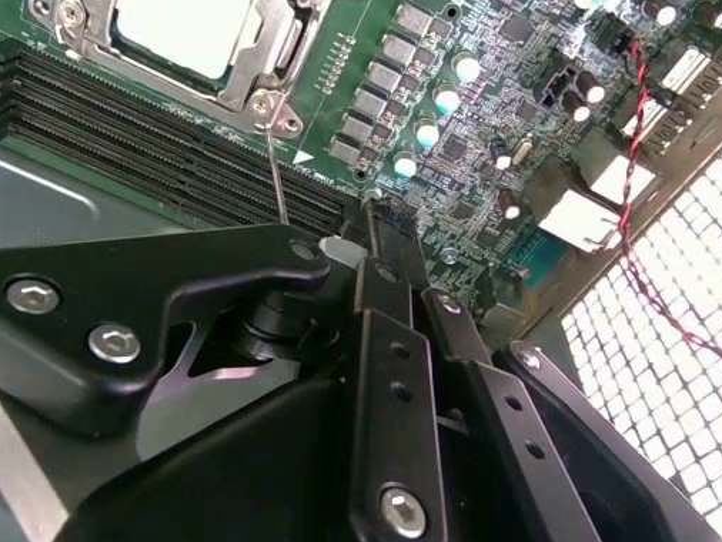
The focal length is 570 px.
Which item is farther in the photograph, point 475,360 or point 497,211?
point 497,211

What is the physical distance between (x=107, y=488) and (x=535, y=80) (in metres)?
0.185

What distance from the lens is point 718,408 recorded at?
0.138 metres

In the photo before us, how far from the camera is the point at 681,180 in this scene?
0.586 feet

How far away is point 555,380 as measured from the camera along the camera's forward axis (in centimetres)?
12.0

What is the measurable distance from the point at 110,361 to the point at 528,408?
0.067 meters

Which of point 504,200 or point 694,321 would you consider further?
point 504,200

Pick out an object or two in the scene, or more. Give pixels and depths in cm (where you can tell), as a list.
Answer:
- silvery cpu cover [276,36]: 18.5 cm
- thin wire locking lever [273,164]

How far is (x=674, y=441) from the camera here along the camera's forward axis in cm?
14.5

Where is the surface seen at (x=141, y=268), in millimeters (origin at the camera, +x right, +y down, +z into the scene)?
(-34, 0, 87)

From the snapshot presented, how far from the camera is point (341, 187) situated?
224mm

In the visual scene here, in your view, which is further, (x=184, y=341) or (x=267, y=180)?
(x=267, y=180)

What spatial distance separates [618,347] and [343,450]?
0.132 metres

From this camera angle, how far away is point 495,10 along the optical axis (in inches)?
7.21

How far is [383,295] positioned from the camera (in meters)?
0.117

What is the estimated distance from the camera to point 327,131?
21.1 cm

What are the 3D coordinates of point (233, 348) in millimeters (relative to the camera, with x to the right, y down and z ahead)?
(-25, 15, 111)

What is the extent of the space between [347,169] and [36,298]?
0.158 meters
